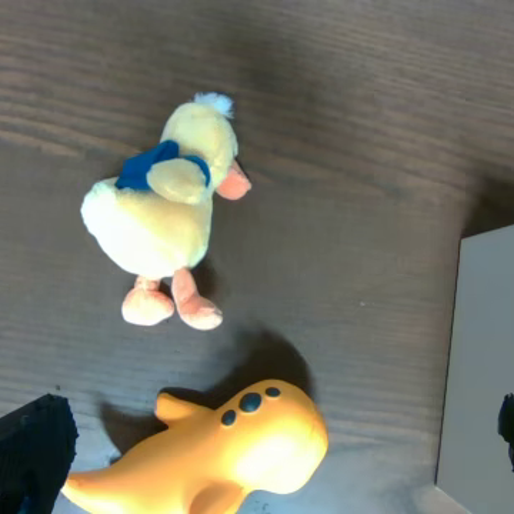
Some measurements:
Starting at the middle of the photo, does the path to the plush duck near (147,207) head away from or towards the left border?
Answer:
towards
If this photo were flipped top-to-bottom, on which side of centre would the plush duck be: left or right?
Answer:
left
